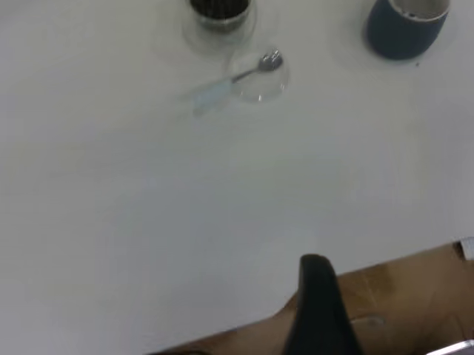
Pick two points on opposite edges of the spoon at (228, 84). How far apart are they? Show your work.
Physical span ~ 13.9 cm
Endpoints: (194, 104), (282, 55)
Span in the image = sqrt((282 - 194)**2 + (104 - 55)**2) = 101 px
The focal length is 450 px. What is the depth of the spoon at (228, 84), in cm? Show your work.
Distance = focal length * physical span / span in the image = 450 * 13.9 / 101 = 61.9 cm
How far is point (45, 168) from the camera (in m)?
0.579
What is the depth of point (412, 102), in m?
0.609
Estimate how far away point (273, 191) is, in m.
0.575
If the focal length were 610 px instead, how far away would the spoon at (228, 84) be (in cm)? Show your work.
Distance = focal length * physical span / span in the image = 610 * 13.9 / 101 = 84.0 cm
